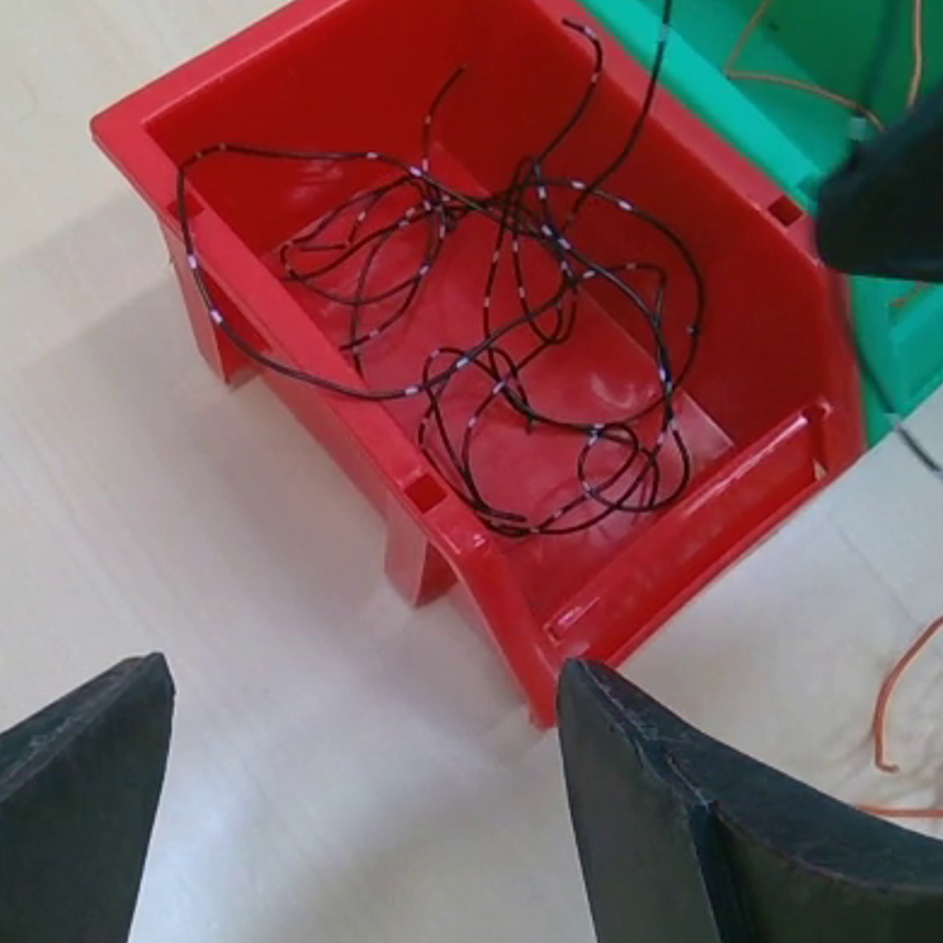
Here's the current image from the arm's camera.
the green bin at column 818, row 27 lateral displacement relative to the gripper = right 14.7 cm
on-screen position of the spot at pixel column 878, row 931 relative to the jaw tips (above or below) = below
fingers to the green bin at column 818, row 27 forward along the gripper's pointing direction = 25.5 cm
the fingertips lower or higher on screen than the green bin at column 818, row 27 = lower
